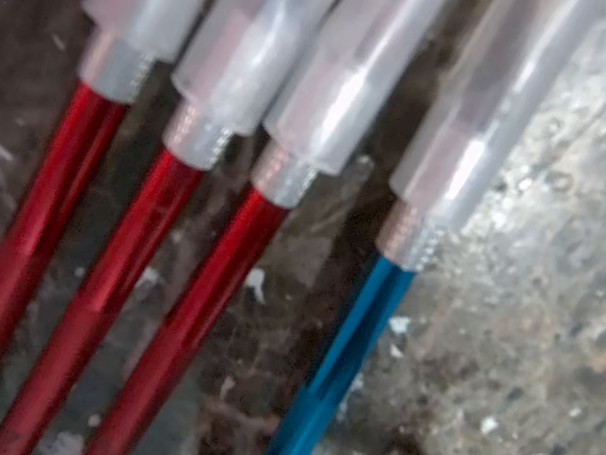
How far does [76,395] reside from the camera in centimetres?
9.4

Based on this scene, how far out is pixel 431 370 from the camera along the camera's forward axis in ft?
0.290

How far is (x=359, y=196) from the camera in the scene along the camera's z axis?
76 millimetres

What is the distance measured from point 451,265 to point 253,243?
34 millimetres

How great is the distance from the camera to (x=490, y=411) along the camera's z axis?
91 millimetres

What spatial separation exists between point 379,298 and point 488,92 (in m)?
0.032

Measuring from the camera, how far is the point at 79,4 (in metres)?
0.067

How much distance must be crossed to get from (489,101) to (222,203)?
0.140ft

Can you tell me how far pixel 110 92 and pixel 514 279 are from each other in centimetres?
6.9

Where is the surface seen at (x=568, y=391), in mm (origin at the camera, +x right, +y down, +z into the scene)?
(50, 29, 89)

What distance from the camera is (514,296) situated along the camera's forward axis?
0.269 feet

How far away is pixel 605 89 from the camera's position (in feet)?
0.225

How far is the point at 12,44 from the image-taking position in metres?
0.069

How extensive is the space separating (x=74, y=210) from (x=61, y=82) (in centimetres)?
1.8

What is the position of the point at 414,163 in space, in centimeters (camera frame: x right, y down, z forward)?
(1.6, -0.8, 6.6)

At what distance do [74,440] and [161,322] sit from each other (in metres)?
0.038

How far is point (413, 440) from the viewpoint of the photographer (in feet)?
0.312

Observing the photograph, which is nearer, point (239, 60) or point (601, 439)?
point (239, 60)

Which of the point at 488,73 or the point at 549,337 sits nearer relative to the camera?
the point at 488,73

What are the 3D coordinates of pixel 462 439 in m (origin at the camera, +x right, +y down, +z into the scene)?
(0.032, 0.039, 0.094)

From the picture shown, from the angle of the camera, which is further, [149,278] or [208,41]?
[149,278]
